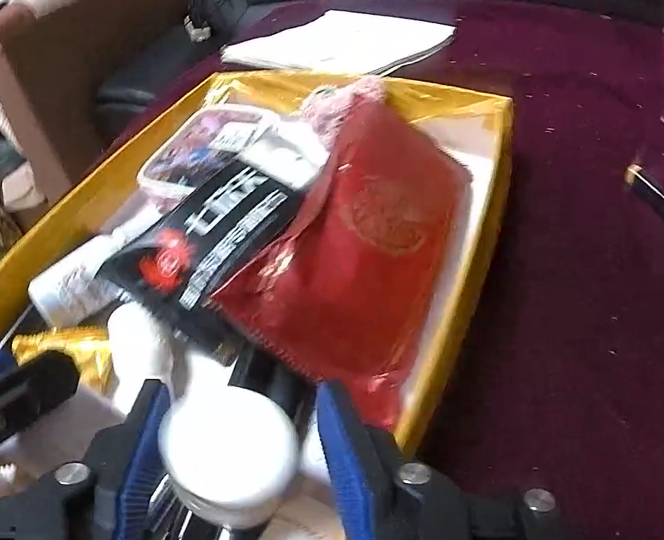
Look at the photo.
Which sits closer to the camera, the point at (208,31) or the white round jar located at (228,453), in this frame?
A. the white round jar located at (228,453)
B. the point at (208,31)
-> A. the white round jar located at (228,453)
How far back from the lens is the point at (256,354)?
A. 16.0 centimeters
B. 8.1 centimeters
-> A. 16.0 centimeters
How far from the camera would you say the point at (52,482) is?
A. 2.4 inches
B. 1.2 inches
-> A. 2.4 inches
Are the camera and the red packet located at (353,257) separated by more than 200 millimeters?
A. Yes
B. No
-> B. No
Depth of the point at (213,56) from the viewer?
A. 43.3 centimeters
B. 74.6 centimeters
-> A. 43.3 centimeters
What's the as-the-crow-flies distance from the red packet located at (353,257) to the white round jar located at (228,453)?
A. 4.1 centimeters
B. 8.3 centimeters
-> B. 8.3 centimeters
